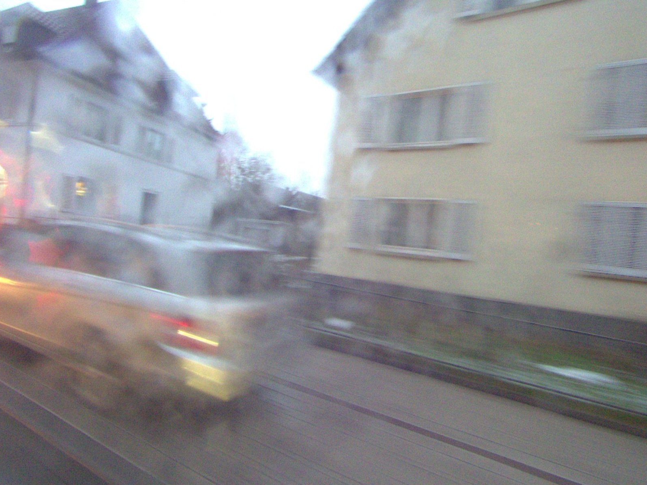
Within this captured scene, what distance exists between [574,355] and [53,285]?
23.4ft

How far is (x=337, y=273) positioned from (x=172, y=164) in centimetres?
1723

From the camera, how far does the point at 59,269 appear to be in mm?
3433

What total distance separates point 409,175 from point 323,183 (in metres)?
2.35

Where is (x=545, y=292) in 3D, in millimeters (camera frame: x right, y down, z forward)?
(4270, 930, 7681)

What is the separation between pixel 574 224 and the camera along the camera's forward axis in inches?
295

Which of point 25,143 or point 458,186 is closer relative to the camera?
point 458,186

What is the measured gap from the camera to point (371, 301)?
31.9 ft

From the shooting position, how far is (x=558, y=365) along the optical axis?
570cm

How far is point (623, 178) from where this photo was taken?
7167 millimetres

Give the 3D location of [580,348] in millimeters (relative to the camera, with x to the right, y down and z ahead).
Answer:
(4591, 1840, 7141)

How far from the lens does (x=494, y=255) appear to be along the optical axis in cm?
825

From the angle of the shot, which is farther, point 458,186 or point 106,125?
point 106,125

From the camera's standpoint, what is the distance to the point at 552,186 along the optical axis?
775cm

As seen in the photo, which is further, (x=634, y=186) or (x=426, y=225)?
(x=426, y=225)

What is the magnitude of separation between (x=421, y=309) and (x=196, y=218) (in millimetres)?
20592

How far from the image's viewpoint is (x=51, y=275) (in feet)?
11.4

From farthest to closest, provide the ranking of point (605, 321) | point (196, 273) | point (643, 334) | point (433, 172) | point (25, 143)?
point (25, 143), point (433, 172), point (605, 321), point (643, 334), point (196, 273)

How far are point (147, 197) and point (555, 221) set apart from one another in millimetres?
20723

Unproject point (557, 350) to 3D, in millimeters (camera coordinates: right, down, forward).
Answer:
(3838, 1706, 6534)

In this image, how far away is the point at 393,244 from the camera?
32.7 ft

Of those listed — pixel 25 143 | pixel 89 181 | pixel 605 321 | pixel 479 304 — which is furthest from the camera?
pixel 89 181

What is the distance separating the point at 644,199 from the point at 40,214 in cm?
2035
